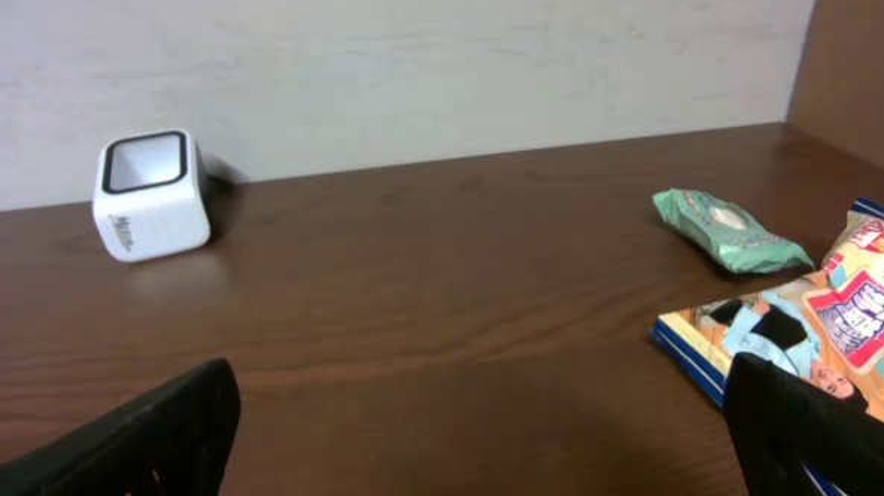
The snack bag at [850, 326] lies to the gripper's right.
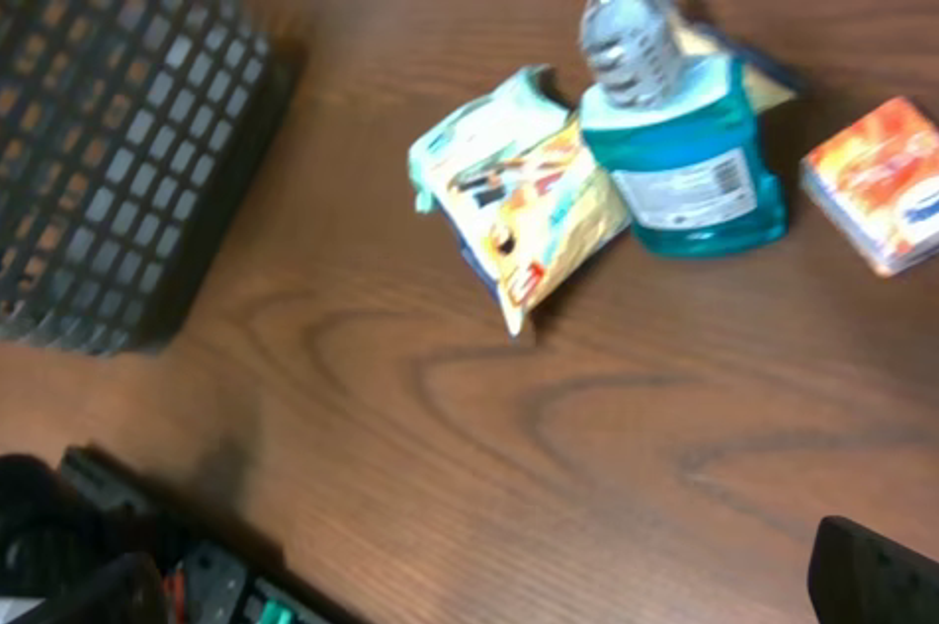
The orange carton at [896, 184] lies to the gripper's right.
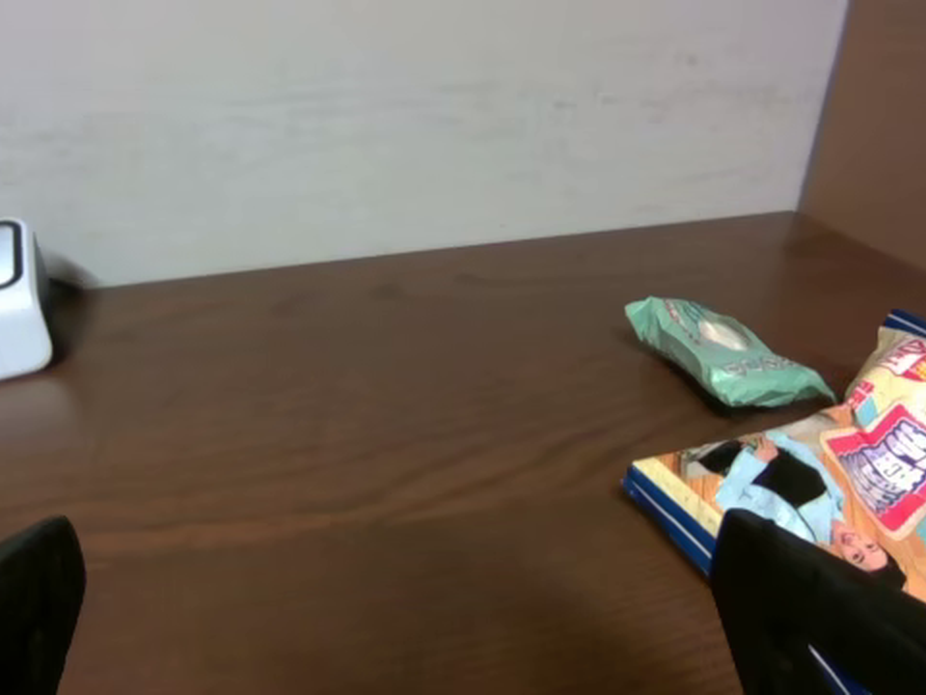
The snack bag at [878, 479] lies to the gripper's right.
